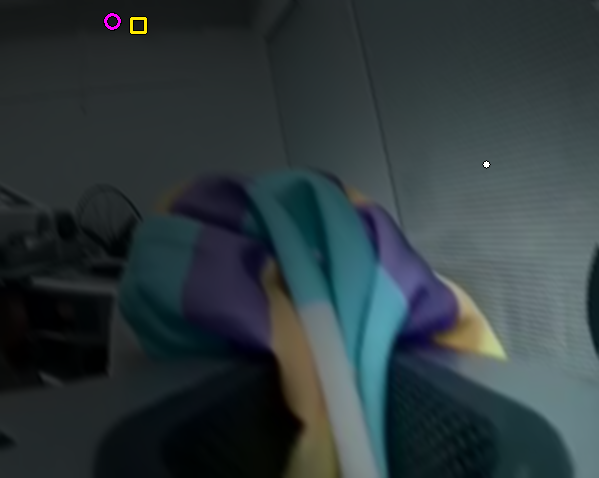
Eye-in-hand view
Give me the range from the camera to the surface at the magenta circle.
It's about 2.00 meters away.

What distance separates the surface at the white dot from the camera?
Its depth is about 0.98 meters.

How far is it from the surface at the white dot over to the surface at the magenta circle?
That's roughly 2.55 meters.

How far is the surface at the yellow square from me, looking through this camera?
The camera is 2.06 meters from the surface at the yellow square.

